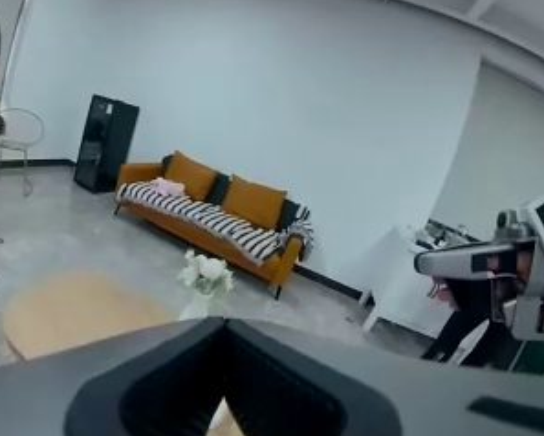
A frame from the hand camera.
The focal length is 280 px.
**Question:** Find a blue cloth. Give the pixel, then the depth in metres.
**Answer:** I can't find the blue cloth in this picture.

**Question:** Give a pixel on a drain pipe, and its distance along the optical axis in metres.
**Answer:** This photo doesn't show any drain pipe.

**Question:** Can you see the table? Answer yes or no.
**Answer:** Yes

**Question:** How much distance lies between the spot at x=312, y=112 and the spot at x=44, y=103, point to point?
**Answer:** 3.02 m

**Question:** Of the spot at x=163, y=240 and the spot at x=11, y=292, which has the smaller depth?
**Answer:** The spot at x=11, y=292

